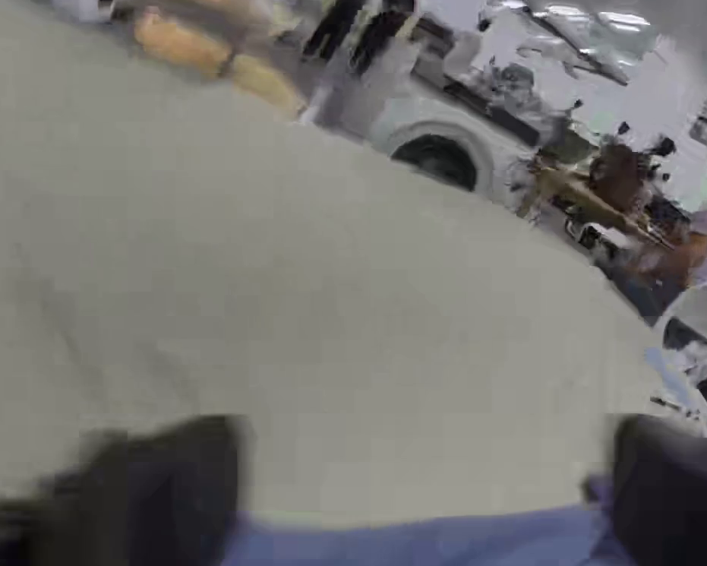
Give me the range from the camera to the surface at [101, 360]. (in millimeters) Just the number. 254
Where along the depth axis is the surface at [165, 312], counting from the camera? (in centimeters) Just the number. 31
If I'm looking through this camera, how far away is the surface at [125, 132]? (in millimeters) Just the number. 422
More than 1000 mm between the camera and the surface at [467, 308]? No.
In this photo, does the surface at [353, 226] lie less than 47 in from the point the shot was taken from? Yes.
